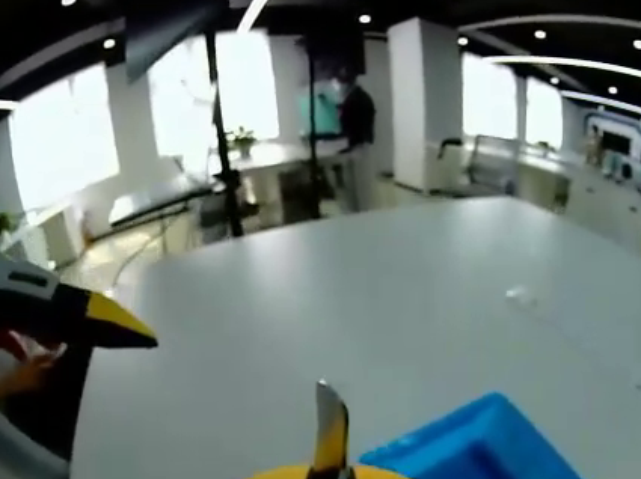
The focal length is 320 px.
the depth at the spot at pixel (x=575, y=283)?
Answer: 417 mm.
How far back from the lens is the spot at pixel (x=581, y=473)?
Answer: 138 mm.
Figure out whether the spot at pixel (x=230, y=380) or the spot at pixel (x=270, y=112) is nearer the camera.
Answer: The spot at pixel (x=230, y=380).
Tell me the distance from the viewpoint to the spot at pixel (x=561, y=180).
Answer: 2208 mm.
